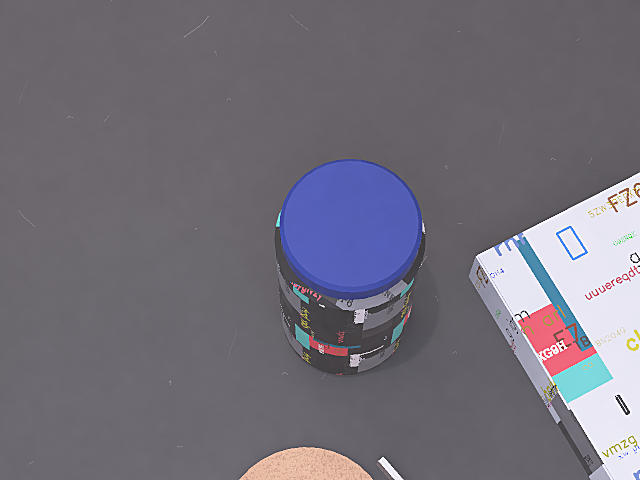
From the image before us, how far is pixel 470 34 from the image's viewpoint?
0.773 meters

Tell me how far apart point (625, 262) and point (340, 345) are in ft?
0.555

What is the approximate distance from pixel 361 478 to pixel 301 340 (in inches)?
3.28

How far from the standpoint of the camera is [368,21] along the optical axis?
77.6 cm

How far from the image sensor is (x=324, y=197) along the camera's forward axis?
0.576 metres

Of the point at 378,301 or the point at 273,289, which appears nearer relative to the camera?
the point at 378,301

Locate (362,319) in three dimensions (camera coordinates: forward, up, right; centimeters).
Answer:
(59.3, -3.8, 2.0)

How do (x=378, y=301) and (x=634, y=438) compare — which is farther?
(x=634, y=438)

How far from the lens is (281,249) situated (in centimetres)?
58.5

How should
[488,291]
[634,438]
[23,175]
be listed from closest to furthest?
[634,438] → [488,291] → [23,175]

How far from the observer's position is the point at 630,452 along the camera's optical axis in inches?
25.49

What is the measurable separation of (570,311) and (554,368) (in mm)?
33

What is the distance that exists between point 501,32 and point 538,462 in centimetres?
26.6

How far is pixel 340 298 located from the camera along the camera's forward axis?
0.571 metres

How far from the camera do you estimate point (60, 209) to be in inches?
28.80

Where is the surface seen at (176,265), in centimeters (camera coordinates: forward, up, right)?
(72.0, -1.5, -8.3)

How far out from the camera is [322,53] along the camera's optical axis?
76.8 cm
